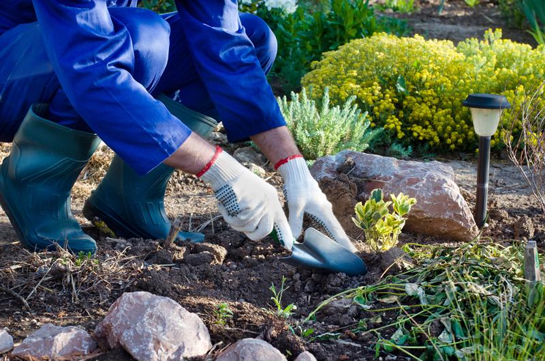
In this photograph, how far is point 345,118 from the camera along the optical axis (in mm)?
3775

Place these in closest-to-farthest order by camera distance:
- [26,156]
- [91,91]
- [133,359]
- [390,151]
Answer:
[133,359]
[91,91]
[26,156]
[390,151]

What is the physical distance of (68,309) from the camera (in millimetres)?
2043

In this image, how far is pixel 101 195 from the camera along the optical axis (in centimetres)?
276

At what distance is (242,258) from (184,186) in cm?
114

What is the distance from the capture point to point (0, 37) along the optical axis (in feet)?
8.36

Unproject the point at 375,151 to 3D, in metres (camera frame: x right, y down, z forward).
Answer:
(0.63, -0.18, 4.16)

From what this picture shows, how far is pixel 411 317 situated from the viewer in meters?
1.88

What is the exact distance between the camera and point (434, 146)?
14.0ft

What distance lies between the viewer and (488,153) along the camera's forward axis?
2.93m

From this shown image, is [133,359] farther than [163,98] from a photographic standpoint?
No

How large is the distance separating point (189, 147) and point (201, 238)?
0.66 meters

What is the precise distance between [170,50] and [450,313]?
1476 mm

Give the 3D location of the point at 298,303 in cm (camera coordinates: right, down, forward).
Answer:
(8, 38, 210)

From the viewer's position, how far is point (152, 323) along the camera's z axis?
1704 millimetres

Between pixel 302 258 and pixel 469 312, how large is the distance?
1.82 feet

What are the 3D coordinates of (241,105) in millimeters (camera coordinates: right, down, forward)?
(-115, -278, 2514)

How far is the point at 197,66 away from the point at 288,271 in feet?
2.93

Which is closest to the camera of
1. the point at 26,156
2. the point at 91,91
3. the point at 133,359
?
the point at 133,359

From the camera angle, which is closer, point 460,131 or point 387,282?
point 387,282

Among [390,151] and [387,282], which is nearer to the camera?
[387,282]

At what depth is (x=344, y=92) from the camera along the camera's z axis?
418cm

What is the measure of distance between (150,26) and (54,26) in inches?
16.4
